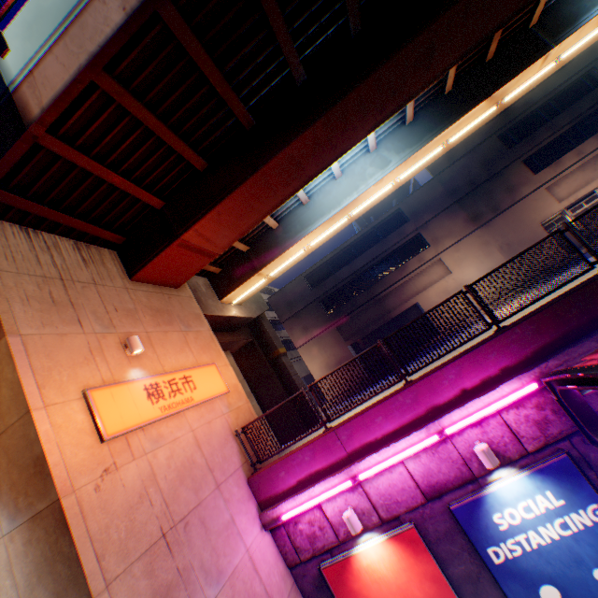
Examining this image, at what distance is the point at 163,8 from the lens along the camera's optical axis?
5.40 meters

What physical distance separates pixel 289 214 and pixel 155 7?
8730 millimetres

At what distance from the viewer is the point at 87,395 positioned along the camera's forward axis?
592 cm

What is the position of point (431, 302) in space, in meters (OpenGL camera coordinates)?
(11.63, -0.29, -26.30)

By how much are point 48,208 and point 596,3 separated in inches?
751

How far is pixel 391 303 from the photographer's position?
27.6 metres

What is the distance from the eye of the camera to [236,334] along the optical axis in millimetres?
17094

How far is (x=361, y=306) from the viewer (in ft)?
92.3

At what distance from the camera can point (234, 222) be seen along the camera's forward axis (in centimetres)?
953

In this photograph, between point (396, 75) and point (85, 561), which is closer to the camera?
point (85, 561)

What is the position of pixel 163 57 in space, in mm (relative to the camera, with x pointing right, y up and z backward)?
(-2820, 5011, -6203)

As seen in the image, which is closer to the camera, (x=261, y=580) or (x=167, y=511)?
(x=167, y=511)

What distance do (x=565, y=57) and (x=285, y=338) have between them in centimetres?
3263

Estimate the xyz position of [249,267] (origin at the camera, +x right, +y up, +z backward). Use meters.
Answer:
(-2.36, 1.48, -14.10)

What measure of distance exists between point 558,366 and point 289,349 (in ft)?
115

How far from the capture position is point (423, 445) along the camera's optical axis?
22.0 ft

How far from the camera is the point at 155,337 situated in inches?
340

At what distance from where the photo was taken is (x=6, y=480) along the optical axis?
5.11m

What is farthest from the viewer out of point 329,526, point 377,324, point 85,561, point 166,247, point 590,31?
point 377,324

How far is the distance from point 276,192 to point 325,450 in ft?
24.8

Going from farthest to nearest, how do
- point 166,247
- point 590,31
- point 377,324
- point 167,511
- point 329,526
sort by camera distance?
point 377,324 → point 590,31 → point 166,247 → point 329,526 → point 167,511

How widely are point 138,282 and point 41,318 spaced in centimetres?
345

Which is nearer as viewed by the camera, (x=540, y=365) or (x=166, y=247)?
(x=540, y=365)
